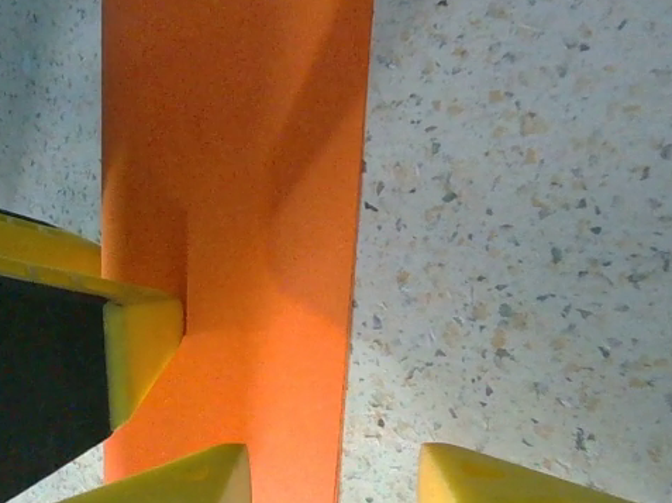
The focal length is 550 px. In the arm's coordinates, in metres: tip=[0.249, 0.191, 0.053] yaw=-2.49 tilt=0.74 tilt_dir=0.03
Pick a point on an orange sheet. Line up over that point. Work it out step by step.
Orange sheet: at (235, 81)
Where the gripper would land: (446, 404)
Error right in the picture: about -0.061 m
Error up in the picture: about 0.084 m
Picture right, in the arm's axes = (cos(yaw), sin(yaw)) = (cos(-2.49), sin(-2.49)) = (-0.795, -0.606)
Picture up, in the arm's axes = (-sin(yaw), cos(yaw)) = (0.606, -0.795)
Move = error right * picture right + error up * picture up = -0.061 * (-0.795, -0.606) + 0.084 * (0.606, -0.795) = (0.099, -0.030) m
Target = tip + move = (0.249, 0.191) + (0.099, -0.030) = (0.348, 0.161) m
Distance to move = sqrt(0.099^2 + (-0.030)^2) = 0.103 m
Already lined up (within 0.02 m)? 0.103 >= 0.02, so no
